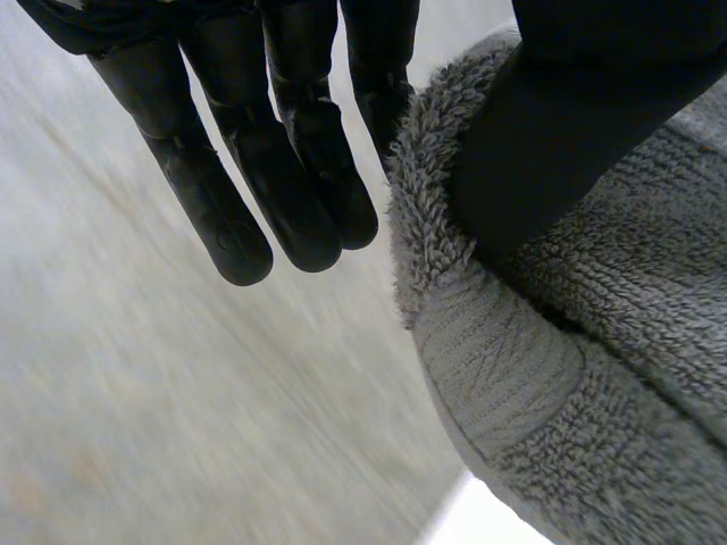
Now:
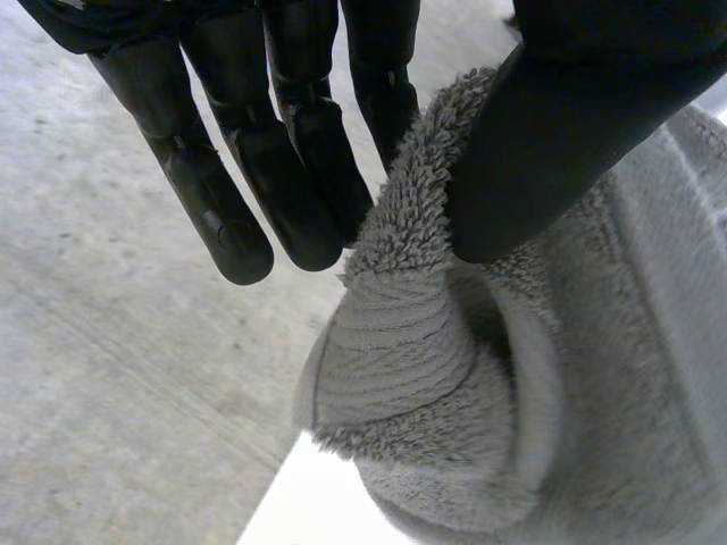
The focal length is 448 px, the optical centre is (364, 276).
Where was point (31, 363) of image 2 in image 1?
[242, 409]
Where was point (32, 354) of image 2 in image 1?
[243, 401]
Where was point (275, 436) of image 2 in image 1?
[424, 505]
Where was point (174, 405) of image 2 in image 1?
[344, 463]
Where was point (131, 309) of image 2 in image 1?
[317, 369]
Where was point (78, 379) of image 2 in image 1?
[274, 428]
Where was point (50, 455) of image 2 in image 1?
[250, 492]
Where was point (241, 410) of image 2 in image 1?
[398, 475]
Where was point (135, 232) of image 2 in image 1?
[326, 297]
